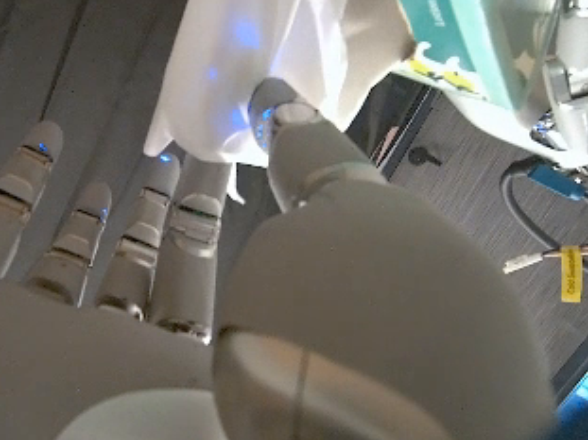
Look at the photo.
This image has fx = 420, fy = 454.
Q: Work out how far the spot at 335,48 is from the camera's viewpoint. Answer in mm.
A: The camera is 127 mm from the spot at 335,48.
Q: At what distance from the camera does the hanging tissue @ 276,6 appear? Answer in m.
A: Close to 0.116 m.
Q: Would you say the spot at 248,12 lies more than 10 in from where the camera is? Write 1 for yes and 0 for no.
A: 0
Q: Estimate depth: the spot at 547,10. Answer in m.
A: It's about 0.172 m away.
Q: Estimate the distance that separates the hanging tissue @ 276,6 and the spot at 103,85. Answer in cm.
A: About 59.9 cm, straight-line.
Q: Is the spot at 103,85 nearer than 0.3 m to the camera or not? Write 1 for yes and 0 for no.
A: 0
